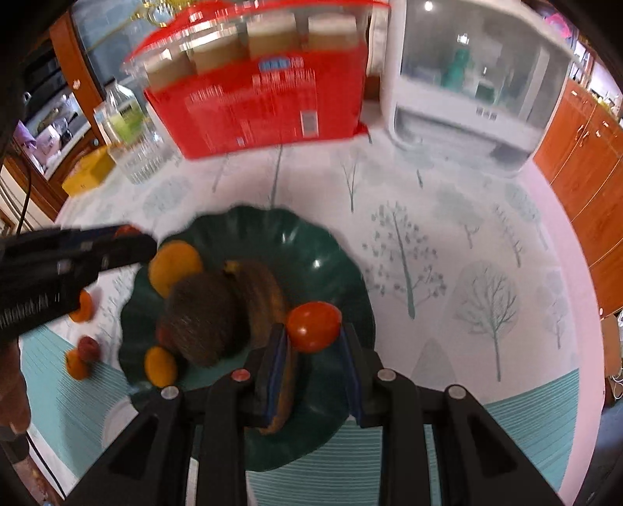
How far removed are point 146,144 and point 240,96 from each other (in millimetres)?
204

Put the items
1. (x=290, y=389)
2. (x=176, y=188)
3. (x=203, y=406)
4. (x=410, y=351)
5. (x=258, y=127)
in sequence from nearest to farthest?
(x=203, y=406), (x=290, y=389), (x=410, y=351), (x=258, y=127), (x=176, y=188)

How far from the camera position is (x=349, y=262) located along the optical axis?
0.194 m

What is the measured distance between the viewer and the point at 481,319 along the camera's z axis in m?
0.186

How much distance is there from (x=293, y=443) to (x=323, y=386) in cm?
5.0

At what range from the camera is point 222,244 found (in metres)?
0.228

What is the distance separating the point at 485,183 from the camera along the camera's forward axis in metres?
0.266

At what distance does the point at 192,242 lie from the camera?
22.5 centimetres

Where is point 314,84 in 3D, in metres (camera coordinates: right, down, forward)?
(0.002, -0.214, 0.217)

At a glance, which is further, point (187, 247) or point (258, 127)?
point (258, 127)

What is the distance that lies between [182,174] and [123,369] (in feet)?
0.934

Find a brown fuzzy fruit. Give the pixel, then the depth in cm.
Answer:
(206,323), 15.0 cm

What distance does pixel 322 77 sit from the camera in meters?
0.208

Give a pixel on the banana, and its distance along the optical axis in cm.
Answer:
(268, 300), 17.0 cm

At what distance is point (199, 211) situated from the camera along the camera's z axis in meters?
0.269

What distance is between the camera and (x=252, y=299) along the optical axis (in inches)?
6.78

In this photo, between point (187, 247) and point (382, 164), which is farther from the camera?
point (382, 164)

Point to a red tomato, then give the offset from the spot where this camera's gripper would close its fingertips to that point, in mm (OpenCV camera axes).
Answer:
(313, 326), offset (-1, -8, -16)

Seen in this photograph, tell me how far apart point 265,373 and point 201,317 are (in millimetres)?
92

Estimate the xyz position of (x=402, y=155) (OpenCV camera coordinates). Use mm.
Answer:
(126, -158, 292)
